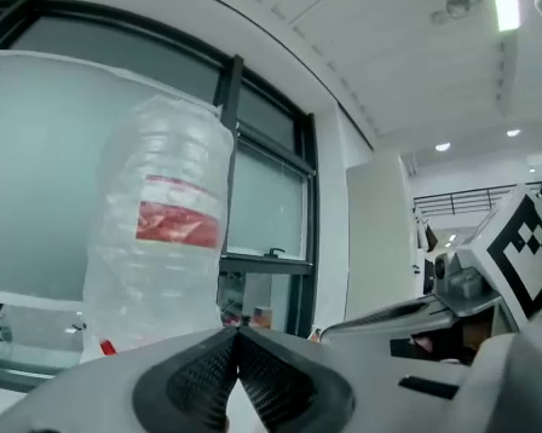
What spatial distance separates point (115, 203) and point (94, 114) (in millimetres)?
823

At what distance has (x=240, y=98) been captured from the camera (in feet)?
4.409

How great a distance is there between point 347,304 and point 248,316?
0.728m

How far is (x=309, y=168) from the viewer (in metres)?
1.532

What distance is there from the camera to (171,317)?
22.1cm

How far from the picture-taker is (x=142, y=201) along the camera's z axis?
8.35 inches

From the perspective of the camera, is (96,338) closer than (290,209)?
Yes

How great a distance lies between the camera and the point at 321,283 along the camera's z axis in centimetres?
133.5

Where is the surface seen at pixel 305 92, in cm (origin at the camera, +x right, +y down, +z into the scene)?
(34.1, -111.8, 154.3)

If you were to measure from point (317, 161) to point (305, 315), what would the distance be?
129.8 centimetres

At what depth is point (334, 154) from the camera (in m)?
1.540

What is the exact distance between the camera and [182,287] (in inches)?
9.20

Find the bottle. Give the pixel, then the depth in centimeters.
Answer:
(159, 244), 21.3 centimeters

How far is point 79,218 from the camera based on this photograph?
0.485m

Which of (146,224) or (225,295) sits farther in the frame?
(225,295)

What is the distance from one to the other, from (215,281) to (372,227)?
46.84 inches

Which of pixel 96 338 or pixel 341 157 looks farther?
pixel 341 157

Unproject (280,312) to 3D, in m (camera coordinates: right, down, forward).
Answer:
(0.097, 0.797, 1.413)
